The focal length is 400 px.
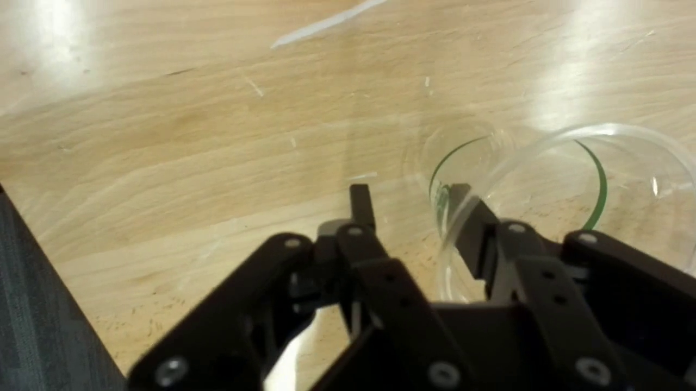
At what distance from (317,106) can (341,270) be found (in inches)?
4.71

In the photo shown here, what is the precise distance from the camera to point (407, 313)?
0.280 feet

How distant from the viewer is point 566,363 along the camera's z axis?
72 millimetres

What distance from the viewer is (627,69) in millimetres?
225

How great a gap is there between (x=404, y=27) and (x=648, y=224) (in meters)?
0.214

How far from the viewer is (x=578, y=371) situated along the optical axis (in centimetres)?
7.0

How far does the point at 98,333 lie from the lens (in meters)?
0.259

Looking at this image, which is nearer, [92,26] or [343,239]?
[343,239]

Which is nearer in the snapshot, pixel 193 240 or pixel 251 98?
pixel 251 98

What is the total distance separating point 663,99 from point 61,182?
34.7 cm

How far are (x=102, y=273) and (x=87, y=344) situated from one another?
141.5 centimetres

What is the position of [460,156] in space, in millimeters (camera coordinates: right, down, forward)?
(64, -21, 236)

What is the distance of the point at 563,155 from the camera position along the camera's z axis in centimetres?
24.2

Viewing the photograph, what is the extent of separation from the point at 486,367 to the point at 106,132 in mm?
214

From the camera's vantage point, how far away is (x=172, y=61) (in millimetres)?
199

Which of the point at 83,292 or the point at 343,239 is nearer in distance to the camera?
the point at 343,239

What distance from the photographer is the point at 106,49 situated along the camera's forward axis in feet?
0.636

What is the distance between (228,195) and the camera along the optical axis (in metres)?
0.231

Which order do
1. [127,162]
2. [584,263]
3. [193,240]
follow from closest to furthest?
[584,263]
[127,162]
[193,240]

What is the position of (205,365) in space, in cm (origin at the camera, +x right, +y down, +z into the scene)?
(-2.9, 3.4, 7.8)

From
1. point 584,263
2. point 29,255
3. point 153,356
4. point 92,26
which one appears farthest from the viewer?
point 29,255

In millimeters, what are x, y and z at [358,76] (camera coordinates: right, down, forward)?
(4, -61, 211)

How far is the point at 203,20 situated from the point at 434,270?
0.655ft
